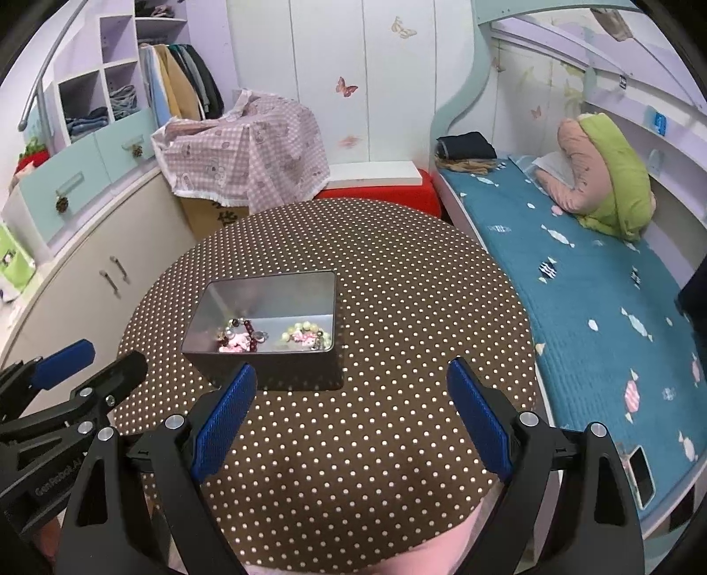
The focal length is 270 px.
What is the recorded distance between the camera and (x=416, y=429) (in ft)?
0.701

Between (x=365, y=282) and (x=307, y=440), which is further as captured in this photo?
(x=365, y=282)

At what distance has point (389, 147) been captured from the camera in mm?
1503

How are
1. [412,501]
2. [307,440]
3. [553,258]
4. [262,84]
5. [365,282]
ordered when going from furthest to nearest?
[262,84]
[553,258]
[365,282]
[307,440]
[412,501]

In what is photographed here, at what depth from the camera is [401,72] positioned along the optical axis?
3.757ft

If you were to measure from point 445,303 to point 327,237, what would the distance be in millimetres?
217

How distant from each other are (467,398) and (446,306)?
0.758 ft

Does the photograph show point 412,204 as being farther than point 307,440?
Yes

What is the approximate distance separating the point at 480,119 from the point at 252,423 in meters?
1.819

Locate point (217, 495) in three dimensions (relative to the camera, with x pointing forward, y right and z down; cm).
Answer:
(17.5, -11.7, 17.9)

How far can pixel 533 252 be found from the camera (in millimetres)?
802

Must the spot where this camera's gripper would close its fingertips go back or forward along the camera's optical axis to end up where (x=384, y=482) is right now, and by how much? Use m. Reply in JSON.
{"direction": "forward", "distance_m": 0.054}

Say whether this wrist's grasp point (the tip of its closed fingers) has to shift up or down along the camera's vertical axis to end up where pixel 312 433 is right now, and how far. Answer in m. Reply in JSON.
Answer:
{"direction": "down", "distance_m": 0.086}

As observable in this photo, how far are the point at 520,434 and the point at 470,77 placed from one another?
177.1 centimetres

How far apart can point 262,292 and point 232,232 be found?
26.1 centimetres

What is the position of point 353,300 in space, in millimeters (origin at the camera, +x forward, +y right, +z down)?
(327, 6, 7)

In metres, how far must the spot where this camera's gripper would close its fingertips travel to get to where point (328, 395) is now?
0.131

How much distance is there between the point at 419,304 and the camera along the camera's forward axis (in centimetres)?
31.4

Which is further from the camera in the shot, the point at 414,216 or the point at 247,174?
the point at 247,174

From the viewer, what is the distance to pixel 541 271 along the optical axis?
73.2 centimetres

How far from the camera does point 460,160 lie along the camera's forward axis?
1.264m

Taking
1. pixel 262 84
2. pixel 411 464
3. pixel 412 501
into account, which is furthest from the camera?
pixel 262 84

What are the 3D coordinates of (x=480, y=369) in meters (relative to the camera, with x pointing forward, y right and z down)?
(0.247, 0.134, 0.075)

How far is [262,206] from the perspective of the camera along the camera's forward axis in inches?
37.34

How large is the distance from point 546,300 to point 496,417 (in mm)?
787

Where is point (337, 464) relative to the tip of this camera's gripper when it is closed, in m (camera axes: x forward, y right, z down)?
(0.069, -0.010, 0.106)

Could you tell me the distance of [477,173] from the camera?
4.166ft
